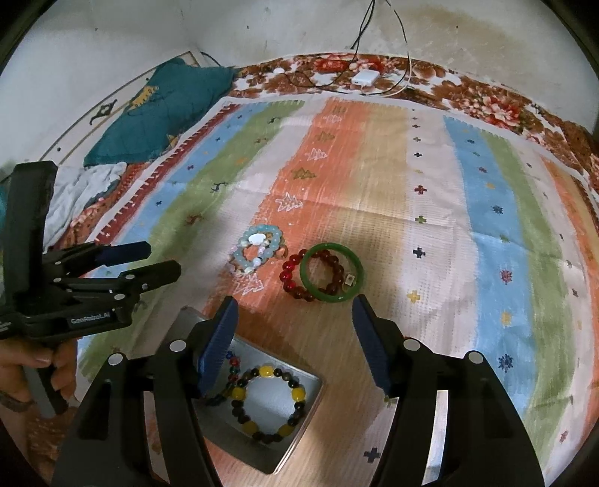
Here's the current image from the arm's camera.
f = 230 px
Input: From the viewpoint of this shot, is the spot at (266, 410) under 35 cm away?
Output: Yes.
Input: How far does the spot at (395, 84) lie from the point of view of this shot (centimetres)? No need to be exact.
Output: Roughly 57 cm.
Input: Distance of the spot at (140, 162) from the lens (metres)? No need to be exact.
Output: Roughly 0.53 m.
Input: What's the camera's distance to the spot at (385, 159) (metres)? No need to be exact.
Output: Roughly 0.37 m.
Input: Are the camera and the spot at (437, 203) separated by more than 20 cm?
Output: Yes.
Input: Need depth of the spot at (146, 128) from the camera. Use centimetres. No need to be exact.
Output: Roughly 53 cm.
